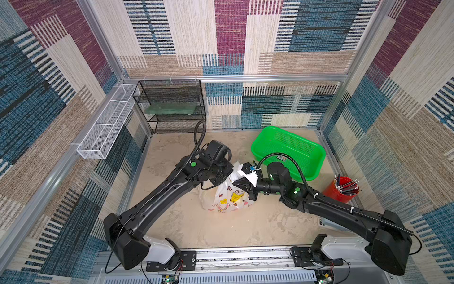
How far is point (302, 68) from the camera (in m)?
0.946
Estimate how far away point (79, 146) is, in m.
0.644
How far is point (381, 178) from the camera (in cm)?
78.6
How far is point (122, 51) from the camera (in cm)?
85.3
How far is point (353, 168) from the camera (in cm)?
96.8
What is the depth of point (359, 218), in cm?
45.8
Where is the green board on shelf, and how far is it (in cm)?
(162, 108), 100.1 cm
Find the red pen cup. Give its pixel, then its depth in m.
(344, 188), 0.838 m
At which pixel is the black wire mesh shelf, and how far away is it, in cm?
(171, 105), 109.1 cm
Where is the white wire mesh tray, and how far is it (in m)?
(98, 144), 0.714 m
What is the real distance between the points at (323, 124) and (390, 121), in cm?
49.9
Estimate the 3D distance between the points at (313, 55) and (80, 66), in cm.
102.1
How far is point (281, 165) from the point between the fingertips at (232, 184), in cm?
22.3
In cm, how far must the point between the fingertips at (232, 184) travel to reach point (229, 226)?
25.0
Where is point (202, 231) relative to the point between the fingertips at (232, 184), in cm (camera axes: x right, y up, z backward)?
-14.0, -24.0, -10.1
